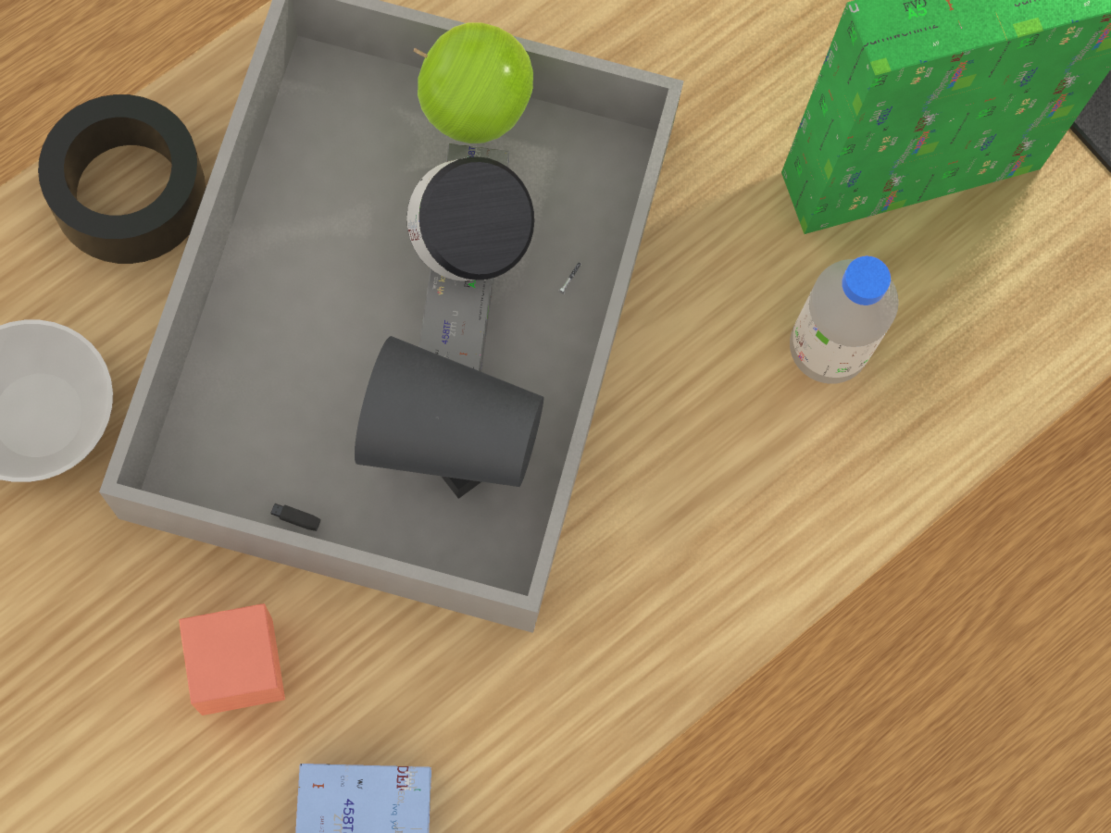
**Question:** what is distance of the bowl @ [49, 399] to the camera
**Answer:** Approx. 1.36 metres

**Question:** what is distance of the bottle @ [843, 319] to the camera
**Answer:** Approx. 1.29 metres

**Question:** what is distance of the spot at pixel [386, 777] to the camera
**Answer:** Approx. 1.27 metres

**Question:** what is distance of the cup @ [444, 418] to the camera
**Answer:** Approx. 1.25 metres

